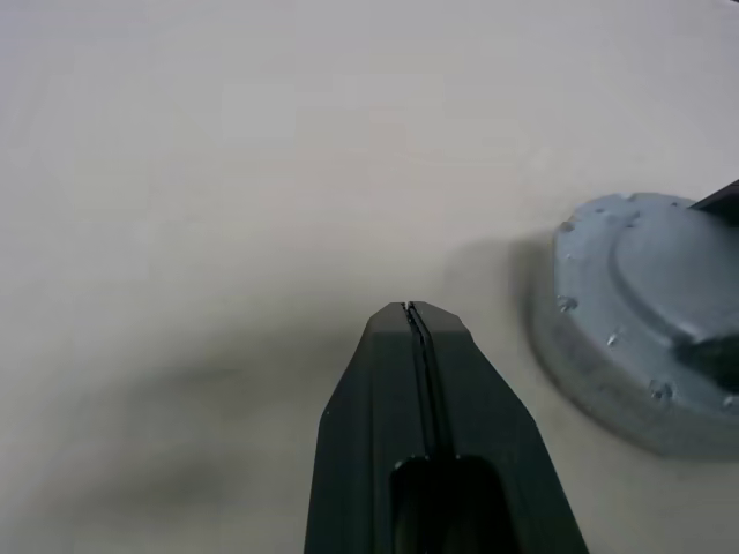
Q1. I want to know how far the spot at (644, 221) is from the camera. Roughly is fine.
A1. 16 cm.

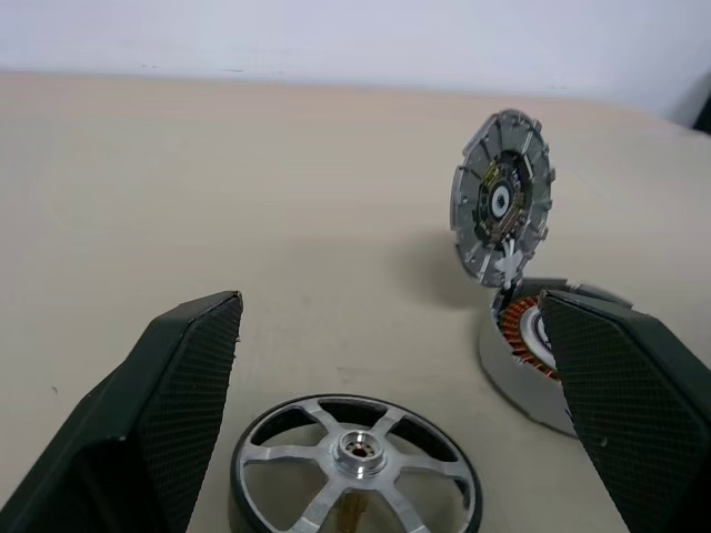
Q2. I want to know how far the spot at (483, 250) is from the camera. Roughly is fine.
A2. 22 cm.

